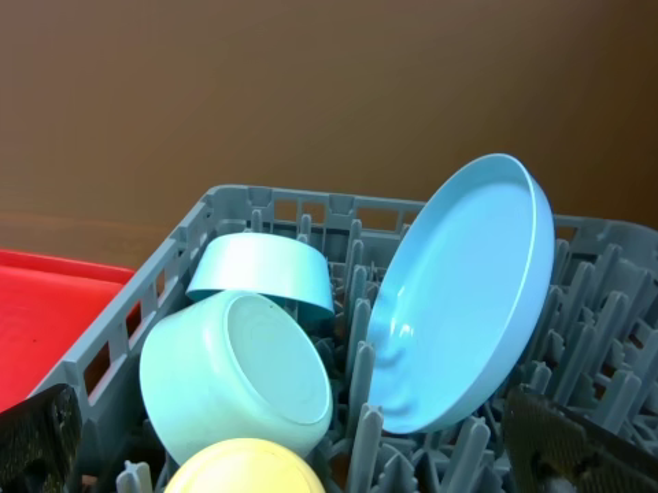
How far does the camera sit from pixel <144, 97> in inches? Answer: Approximately 21.6 in
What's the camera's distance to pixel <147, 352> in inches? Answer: Approximately 8.9 in
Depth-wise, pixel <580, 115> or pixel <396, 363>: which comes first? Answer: Pixel <396, 363>
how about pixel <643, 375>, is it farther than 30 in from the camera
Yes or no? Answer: No
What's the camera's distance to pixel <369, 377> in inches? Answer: Approximately 11.7 in
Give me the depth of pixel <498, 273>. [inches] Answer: Approximately 11.1 in
